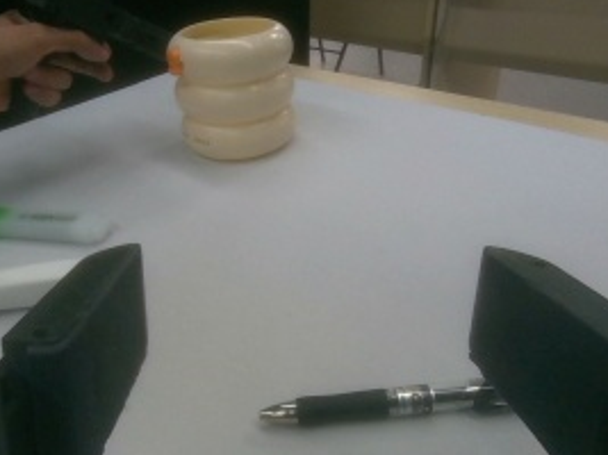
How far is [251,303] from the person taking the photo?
275mm

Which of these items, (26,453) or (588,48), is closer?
(26,453)

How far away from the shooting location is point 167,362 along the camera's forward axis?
0.241 meters

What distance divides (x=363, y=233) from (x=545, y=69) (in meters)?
1.551

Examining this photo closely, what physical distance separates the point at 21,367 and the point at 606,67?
178.9cm

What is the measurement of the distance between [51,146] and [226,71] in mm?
213

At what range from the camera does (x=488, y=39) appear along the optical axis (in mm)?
1669

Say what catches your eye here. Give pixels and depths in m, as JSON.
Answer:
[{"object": "pen", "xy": [385, 403], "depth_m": 0.208}, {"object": "holder", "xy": [237, 87], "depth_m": 0.386}]

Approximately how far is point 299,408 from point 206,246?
0.147m

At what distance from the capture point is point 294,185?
1.272ft

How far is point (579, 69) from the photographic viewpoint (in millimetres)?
1564

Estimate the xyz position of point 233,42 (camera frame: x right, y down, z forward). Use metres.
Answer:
(-0.054, -0.140, 0.374)

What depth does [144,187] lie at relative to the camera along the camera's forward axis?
39.3 cm

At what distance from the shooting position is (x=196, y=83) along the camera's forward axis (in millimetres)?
388

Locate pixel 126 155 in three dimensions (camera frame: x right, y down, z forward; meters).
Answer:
(-0.164, -0.066, 0.445)

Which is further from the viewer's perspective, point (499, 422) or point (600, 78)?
point (600, 78)

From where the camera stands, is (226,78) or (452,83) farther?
(452,83)

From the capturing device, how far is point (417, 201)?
0.361 metres
